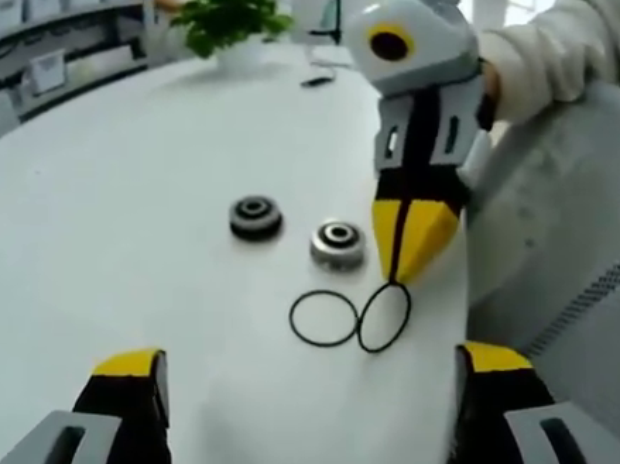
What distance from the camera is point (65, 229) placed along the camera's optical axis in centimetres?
23.6

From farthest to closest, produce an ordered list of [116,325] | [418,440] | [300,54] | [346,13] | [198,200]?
[346,13], [300,54], [198,200], [116,325], [418,440]

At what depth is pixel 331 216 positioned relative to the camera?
0.879 ft

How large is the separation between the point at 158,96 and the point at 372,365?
752 millimetres

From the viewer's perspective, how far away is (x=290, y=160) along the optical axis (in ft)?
1.154

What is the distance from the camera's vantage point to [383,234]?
169 mm

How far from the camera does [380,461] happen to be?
0.116 meters

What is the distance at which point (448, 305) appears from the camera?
0.634ft

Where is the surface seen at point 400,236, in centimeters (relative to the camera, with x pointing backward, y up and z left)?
(-16.5, -0.3, -5.1)

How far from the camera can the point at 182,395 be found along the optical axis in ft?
0.455

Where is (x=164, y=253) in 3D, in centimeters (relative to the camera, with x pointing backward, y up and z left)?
(-22.4, -1.9, 11.8)

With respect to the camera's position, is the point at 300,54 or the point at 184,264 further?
the point at 300,54

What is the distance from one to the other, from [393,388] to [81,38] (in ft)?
9.897

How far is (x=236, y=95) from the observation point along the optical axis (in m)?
0.594

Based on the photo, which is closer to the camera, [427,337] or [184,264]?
[427,337]

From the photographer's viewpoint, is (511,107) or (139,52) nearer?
(511,107)

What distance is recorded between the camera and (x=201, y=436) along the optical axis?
122 mm

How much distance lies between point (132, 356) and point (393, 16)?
7.92 inches

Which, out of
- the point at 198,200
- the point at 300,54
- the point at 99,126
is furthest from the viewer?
the point at 300,54

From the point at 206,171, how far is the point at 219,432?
0.276m

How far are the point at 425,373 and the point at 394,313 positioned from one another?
0.047 metres

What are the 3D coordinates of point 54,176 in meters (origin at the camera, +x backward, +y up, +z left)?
(-0.319, 0.074, 0.378)

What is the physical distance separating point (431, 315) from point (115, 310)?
8.65 inches
